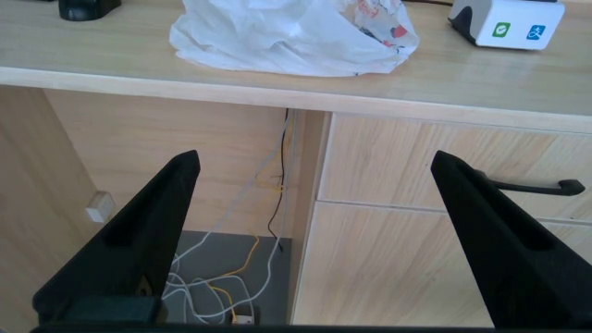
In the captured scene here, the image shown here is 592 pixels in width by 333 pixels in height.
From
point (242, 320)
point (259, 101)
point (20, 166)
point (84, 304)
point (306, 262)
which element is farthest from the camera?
point (242, 320)

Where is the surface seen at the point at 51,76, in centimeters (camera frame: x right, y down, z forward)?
(-24.2, -9.2, 30.2)

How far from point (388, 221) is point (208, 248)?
0.968m

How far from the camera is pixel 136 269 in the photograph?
0.078 m

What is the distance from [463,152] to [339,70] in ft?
0.534

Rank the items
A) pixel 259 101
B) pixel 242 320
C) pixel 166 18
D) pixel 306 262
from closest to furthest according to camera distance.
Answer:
pixel 259 101
pixel 166 18
pixel 306 262
pixel 242 320

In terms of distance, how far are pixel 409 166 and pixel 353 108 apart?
10.3 cm

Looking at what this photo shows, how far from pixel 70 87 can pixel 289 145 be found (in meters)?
0.660

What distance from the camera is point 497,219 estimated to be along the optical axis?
9.3 cm

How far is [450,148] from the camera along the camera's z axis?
0.331 meters

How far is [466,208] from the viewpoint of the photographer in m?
0.108

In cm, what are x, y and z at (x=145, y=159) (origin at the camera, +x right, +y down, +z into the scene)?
(-51.2, -3.4, 103.8)

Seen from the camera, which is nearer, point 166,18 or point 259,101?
point 259,101

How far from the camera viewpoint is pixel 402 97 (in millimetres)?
298

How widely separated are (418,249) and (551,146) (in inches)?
8.45

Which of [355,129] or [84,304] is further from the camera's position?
[355,129]

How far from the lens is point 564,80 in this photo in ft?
1.171

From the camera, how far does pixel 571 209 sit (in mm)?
386

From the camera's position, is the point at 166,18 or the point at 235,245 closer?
the point at 166,18

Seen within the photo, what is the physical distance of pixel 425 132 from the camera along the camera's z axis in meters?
0.319

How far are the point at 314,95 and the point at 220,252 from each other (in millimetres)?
1054

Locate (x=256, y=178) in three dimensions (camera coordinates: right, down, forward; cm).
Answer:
(-13.9, 3.2, 105.6)

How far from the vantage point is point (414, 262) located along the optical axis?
482 mm
